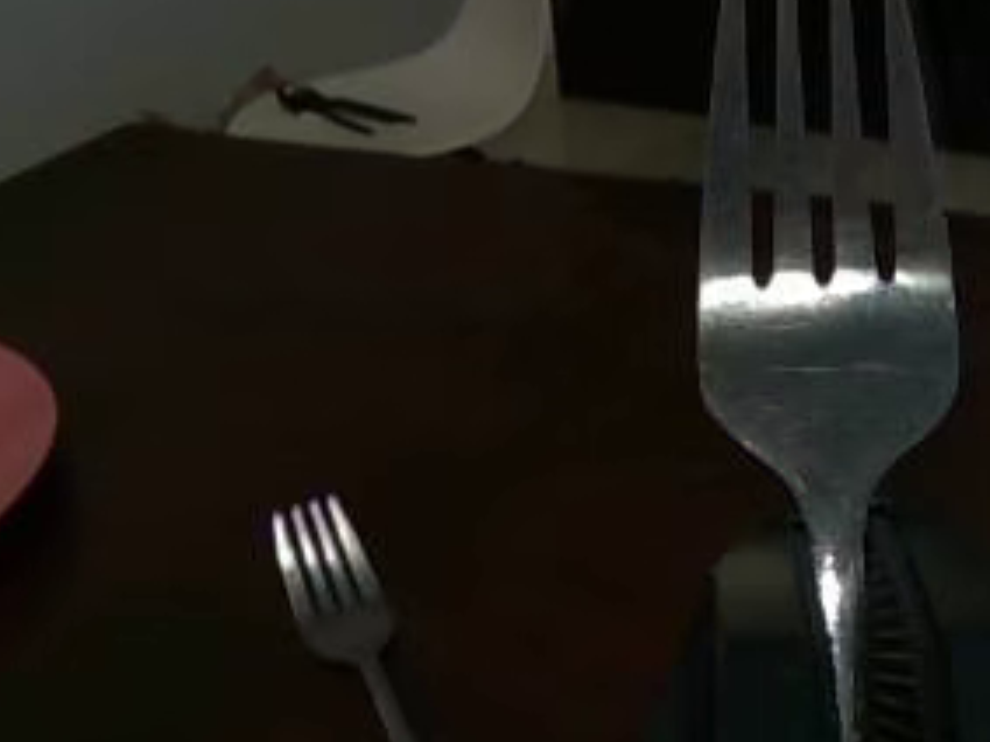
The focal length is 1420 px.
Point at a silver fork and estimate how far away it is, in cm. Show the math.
Pixel: (830, 376)
Edges: (718, 419), (939, 419)
Size in pixels = 939 − 718 = 221 px
Actual size ≈ 1.8 cm
Distance = focal length × actual size / size in pixels = 1420 × 1.8 / 221 = 11.6 cm
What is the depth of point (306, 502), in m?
0.403
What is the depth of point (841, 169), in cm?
13.1
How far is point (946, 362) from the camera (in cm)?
11.7
